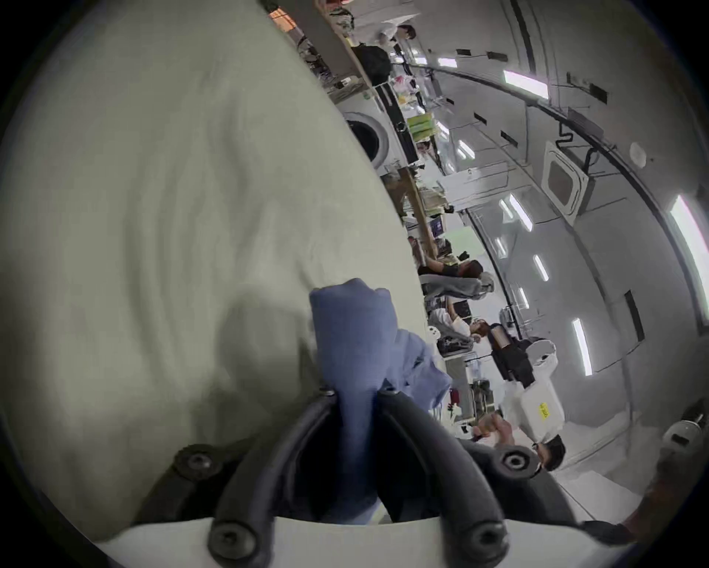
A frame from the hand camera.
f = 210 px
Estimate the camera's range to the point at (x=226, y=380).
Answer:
0.075 meters
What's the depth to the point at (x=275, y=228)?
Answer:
0.136 meters
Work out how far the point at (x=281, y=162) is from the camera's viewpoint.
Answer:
0.162 meters
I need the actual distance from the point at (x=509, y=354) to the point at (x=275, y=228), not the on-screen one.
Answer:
0.373 meters
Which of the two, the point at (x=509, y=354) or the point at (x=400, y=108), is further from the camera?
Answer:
the point at (x=400, y=108)
